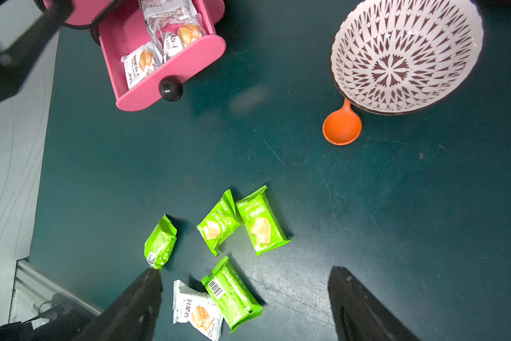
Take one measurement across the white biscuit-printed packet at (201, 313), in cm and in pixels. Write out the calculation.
True size ≈ 7.9 cm
Edge pixels: (173, 300), (222, 322)
Apparent size = √((222 - 173)² + (322 - 300)²) = 54 px
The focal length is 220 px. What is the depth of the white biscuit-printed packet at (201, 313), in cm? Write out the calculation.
Distance from the camera = focal length × true size / apparent size = 220 × 7.9 / 54 = 32.2 cm
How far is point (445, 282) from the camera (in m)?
0.213
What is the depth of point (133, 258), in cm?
39.6
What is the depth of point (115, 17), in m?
0.322
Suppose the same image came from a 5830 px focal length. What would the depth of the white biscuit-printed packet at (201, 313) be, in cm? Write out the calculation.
Distance from the camera = focal length × true size / apparent size = 5830 × 7.9 / 54 = 852.9 cm
